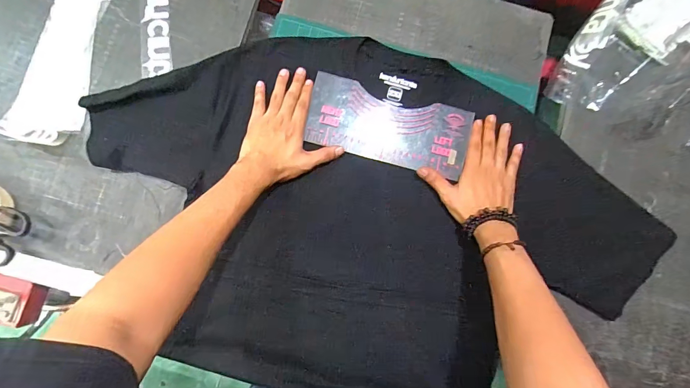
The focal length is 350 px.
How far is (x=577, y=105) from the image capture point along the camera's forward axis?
0.58 m

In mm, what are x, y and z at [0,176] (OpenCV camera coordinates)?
(-516, -26, 523)

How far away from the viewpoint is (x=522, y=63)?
0.59m

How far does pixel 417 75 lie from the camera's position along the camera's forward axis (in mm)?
564

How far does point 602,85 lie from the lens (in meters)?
0.58

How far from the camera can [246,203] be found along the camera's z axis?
449mm

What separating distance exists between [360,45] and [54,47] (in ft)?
1.61

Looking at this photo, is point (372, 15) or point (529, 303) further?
point (372, 15)

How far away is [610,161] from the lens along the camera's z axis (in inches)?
22.74

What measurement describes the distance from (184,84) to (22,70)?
265 mm

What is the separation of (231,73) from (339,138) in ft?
0.65

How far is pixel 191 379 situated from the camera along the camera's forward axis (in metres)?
1.34

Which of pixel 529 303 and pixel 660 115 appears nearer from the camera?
pixel 529 303

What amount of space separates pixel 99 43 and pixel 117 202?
0.26 m

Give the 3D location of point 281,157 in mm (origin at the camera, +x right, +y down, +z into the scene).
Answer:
(-91, -52, 504)

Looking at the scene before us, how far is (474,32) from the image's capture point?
599mm

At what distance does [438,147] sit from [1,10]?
73.0 cm

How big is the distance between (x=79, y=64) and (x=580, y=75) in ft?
2.69

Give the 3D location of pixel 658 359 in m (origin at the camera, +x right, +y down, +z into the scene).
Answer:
(0.484, 0.255, 0.539)

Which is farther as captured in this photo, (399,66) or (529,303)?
(399,66)

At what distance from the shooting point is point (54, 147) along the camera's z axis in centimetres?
52.2
